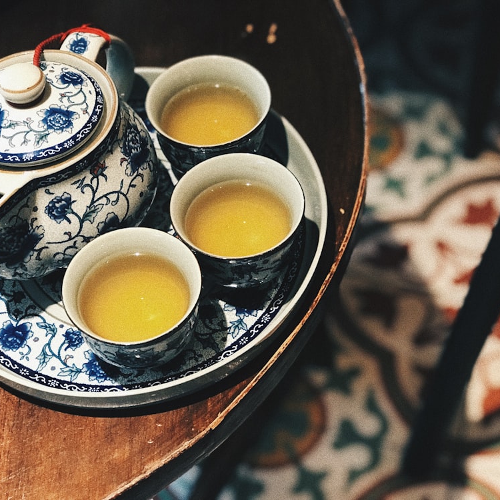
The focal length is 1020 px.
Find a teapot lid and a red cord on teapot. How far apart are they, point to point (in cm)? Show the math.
Teapot lid: pixel (29, 113), depth ≈ 46.8 cm
Red cord on teapot: pixel (63, 38), depth ≈ 53.2 cm
Gap across the image ≈ 4.8 cm
Depth gap = 53.2 - 46.8 = 6.4 cm
Distance = sqrt(gap across the image^2 + depth gap^2) = sqrt(4.8^2 + 6.4^2) = 8.0 cm
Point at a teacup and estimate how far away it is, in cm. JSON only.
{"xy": [133, 297], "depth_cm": 50.3}
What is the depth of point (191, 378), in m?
0.487
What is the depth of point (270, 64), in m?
0.614
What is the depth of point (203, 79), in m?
0.565
